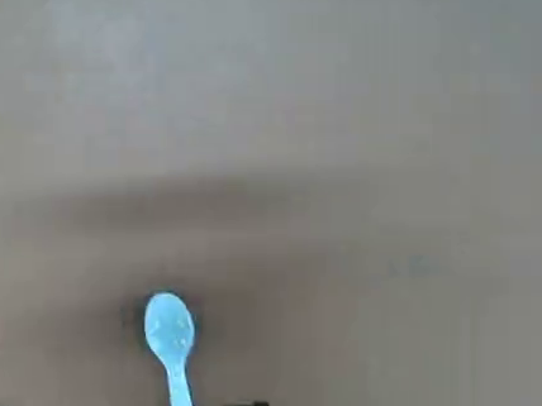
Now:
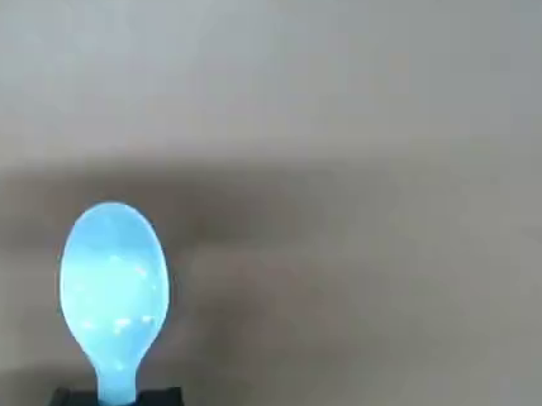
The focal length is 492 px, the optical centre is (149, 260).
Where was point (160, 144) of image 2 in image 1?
[180, 230]
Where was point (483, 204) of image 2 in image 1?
[351, 258]
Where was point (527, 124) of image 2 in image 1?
[369, 218]
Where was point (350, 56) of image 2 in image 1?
[276, 186]
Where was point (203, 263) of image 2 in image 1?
[203, 290]
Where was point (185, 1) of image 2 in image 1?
[192, 162]
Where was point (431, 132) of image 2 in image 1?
[320, 222]
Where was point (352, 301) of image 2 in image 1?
[284, 310]
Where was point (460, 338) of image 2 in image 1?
[345, 329]
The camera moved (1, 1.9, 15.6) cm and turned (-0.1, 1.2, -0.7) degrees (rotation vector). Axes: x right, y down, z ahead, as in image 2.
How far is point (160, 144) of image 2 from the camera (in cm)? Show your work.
In image 1: (180, 230)
Lens distortion: small
Without the rotation = (180, 230) rotated by (0.1, -1.2, 0.7) degrees = (170, 229)
Shift in y = 229 − 144 = 85 px
Pixels from centre = 229 − 260 = -31 px
Depth = (focal length × move down − pixels from centre × move ahead) / shift = (492 × 1.9 − (-31) × 15.6) / 85 = (934.8 − (-483.6)) / 85 = 1418.4 / 85 = 16.7 cm
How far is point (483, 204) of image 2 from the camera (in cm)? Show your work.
In image 1: (351, 258)
Lens distortion: small
Without the rotation = (351, 258) rotated by (0.1, -1.2, 0.7) degrees = (339, 260)
Shift in x = 339 − 483 = -144 px
Pixels from centre = 339 − 149 = 190 px
Depth = (focal length × move right − pixels from centre × move ahead) / shift = (492 × 1 − 190 × 15.6) / (-144) = (492 − 2964) / (-144) = -2472 / (-144) = 17.2 cm
